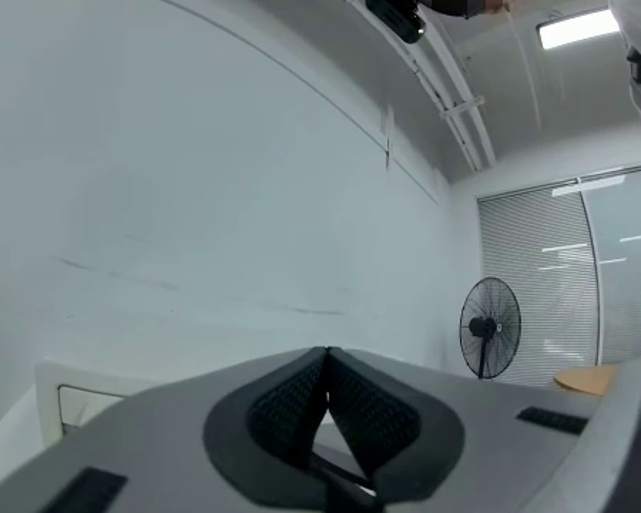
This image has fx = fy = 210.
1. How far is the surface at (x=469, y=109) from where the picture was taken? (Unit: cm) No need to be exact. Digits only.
129
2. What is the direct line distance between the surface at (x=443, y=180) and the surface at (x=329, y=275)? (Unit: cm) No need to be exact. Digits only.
197
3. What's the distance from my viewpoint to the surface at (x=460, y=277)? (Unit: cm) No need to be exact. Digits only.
189
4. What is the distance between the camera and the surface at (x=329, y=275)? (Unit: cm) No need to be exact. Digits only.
91
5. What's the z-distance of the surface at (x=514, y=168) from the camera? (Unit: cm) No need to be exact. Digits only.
164
